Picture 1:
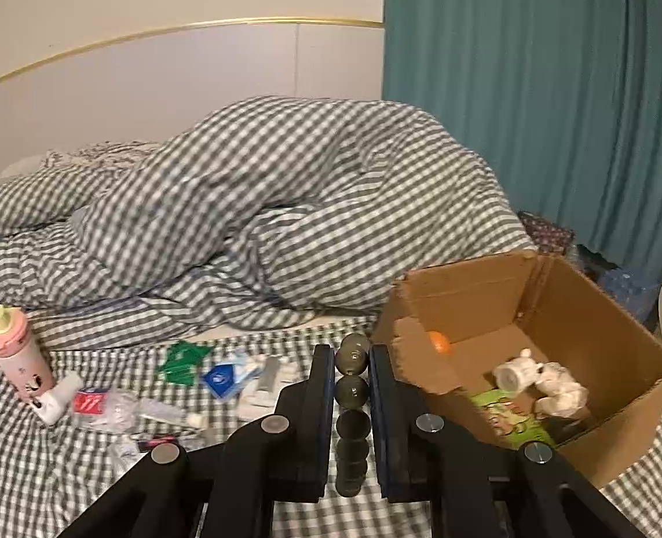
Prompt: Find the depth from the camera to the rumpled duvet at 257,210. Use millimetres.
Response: 490 millimeters

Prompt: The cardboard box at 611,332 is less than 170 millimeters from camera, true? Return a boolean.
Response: False

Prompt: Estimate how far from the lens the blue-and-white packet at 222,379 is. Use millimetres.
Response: 445 millimeters

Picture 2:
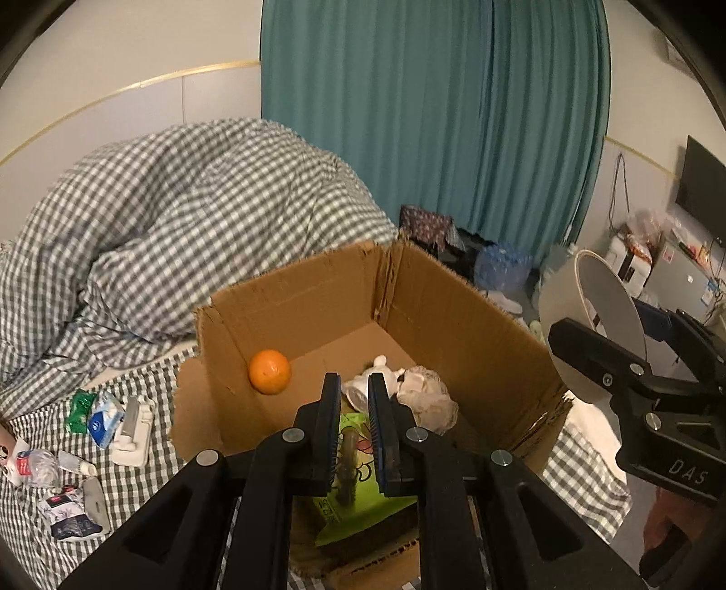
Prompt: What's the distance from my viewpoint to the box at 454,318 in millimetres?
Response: 294 millimeters

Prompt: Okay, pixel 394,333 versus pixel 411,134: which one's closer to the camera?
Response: Pixel 394,333

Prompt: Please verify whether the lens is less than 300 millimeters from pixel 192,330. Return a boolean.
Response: False

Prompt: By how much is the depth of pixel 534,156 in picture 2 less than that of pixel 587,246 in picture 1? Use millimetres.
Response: 576 millimeters

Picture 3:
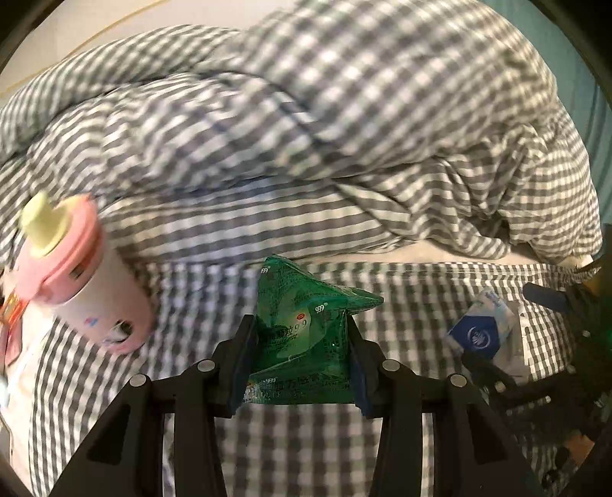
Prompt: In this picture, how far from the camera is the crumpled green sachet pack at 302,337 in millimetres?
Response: 98 millimeters

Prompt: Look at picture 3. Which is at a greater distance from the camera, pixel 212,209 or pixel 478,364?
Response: Pixel 212,209

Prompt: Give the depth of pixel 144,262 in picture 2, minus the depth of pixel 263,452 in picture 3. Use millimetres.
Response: 172 millimeters

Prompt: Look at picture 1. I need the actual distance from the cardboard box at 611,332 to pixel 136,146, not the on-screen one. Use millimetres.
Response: 1099 millimeters

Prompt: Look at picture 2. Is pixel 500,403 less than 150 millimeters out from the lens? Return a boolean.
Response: False

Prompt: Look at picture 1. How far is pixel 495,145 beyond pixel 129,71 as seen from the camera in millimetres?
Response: 567 millimeters

